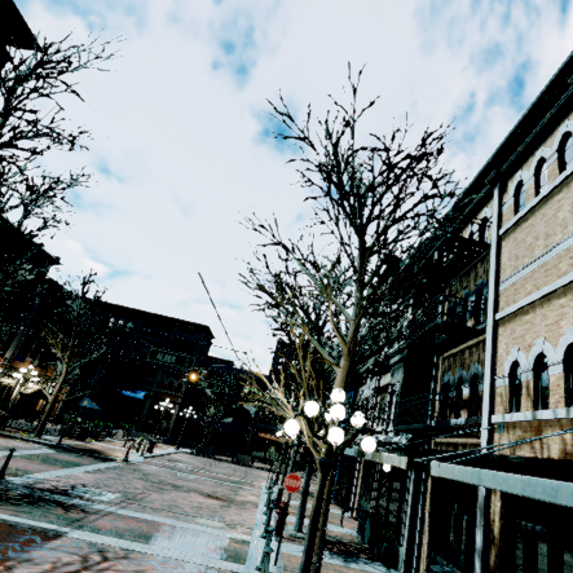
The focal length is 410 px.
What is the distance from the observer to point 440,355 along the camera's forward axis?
13713 mm

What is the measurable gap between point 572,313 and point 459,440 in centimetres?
526

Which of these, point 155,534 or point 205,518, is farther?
point 205,518

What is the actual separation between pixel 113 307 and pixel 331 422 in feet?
154

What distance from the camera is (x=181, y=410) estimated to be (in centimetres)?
4794

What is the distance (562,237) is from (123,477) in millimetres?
19522

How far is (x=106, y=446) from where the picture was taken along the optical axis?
2950 centimetres

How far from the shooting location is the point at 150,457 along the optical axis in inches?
1161

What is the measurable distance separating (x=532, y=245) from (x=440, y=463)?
6.75m

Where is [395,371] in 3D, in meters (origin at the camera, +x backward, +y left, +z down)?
(-18.70, -5.06, 3.84)

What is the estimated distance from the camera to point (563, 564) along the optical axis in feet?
22.0

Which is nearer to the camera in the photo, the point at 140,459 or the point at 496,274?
the point at 496,274

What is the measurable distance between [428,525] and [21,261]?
52.6ft

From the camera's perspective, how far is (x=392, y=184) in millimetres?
8307

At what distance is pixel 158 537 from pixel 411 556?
7033mm

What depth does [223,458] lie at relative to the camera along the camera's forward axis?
135 ft

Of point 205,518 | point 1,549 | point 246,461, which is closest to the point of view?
point 1,549

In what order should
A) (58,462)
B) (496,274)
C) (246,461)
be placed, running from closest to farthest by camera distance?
(496,274) < (58,462) < (246,461)

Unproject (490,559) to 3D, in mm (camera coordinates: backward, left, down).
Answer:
(-8413, -4234, 5564)

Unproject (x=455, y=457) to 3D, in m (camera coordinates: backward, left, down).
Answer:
(-10.91, -4.59, 4.53)

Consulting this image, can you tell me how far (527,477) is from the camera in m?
3.07

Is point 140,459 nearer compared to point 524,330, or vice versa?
point 524,330

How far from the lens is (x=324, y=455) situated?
657cm
